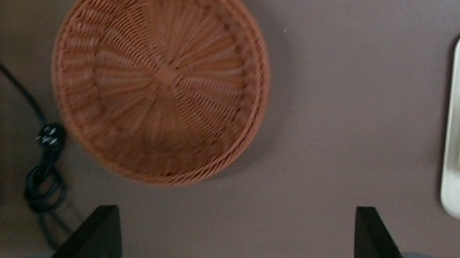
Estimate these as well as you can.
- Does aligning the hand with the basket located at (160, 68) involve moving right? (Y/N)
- N.
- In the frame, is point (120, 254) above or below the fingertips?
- Point (120, 254) appears below the fingertips in the frame.
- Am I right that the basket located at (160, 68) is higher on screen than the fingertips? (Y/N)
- Y.
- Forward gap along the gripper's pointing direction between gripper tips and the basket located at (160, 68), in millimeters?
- Around 405mm to go.
